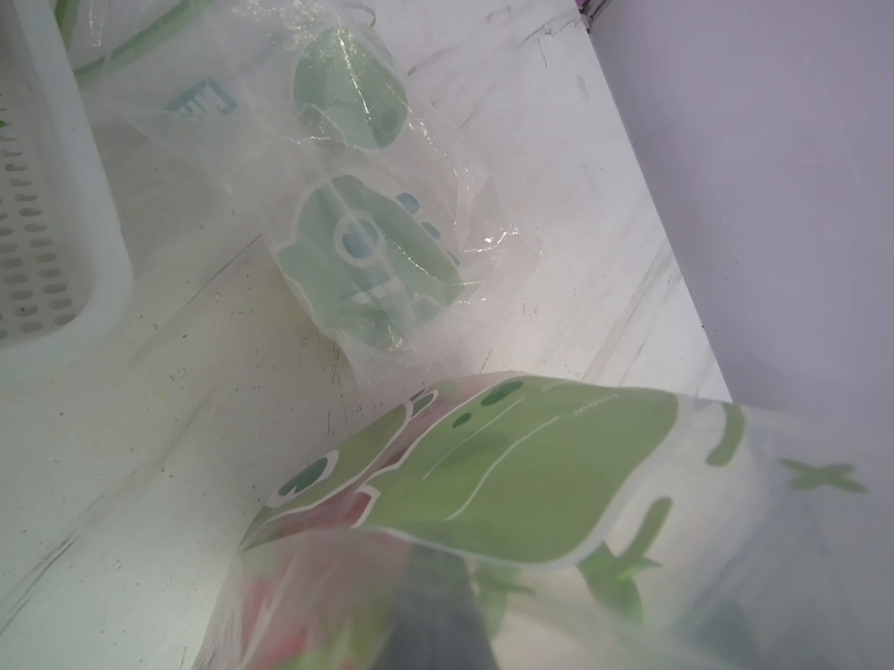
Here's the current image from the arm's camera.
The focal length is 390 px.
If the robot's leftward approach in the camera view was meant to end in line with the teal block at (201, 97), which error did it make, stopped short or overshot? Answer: stopped short
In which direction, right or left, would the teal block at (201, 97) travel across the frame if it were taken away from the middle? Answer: left
